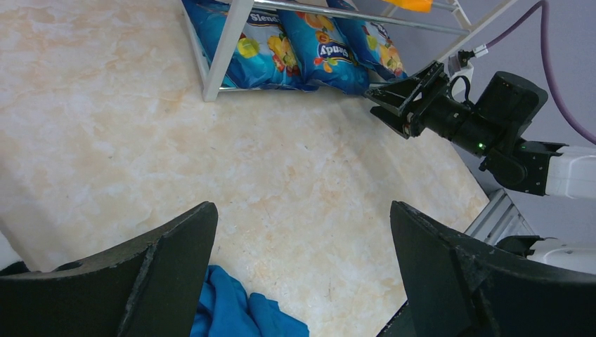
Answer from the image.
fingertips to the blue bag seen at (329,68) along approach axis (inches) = 14.5
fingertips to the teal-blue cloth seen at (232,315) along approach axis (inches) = 0.2
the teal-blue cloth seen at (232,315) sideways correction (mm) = 74 to the left
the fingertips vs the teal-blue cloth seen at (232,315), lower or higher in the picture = higher
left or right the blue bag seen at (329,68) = right
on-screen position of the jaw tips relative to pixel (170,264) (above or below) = above
